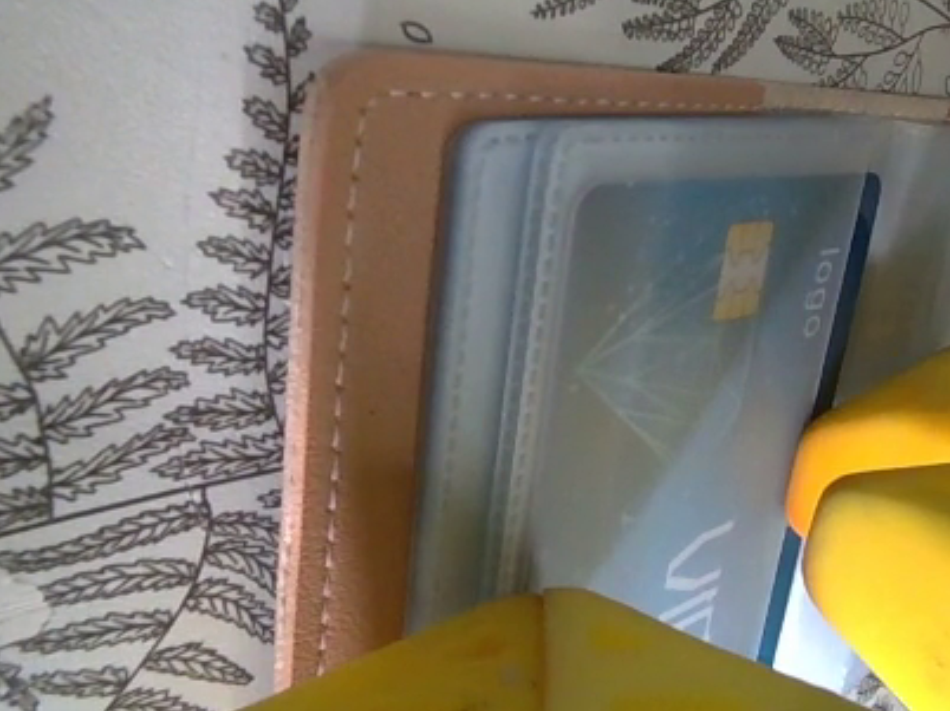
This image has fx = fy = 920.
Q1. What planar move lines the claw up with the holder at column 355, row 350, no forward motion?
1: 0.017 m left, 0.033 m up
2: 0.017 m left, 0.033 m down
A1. 1

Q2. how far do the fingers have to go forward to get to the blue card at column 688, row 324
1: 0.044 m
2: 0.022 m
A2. 2

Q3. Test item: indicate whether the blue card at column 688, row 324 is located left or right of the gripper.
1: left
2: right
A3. 2

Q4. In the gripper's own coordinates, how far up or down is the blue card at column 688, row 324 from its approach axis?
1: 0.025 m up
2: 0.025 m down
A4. 1

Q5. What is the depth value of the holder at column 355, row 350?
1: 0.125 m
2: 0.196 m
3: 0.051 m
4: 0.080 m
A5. 4

